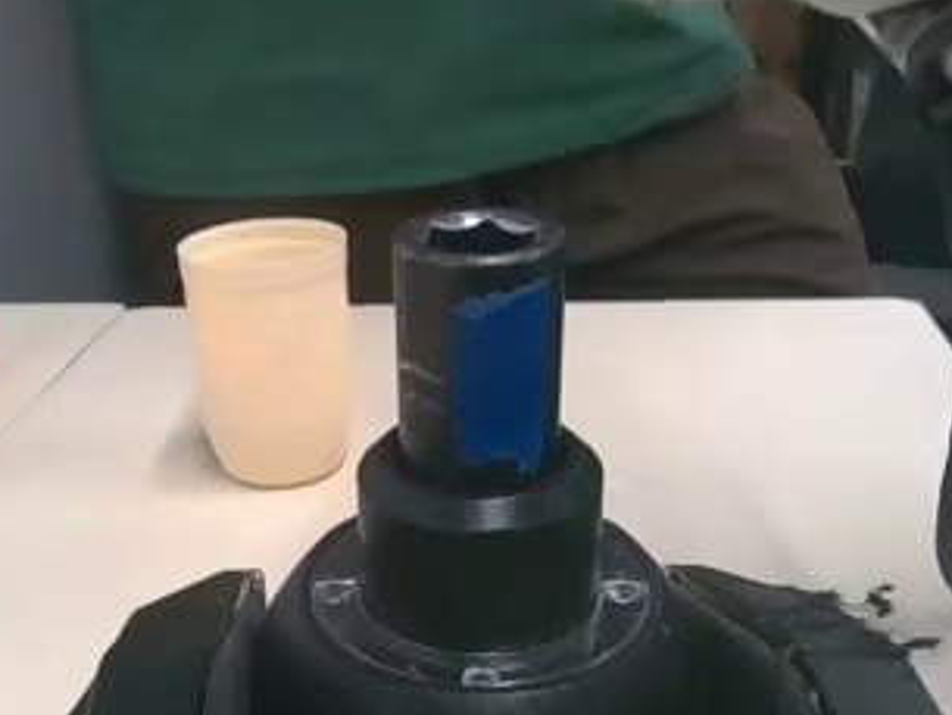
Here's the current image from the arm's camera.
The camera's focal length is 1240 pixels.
- the pale cup depth: 43 cm
- the pale cup overall length: 10 cm
- width of the pale cup in scene: 6 cm
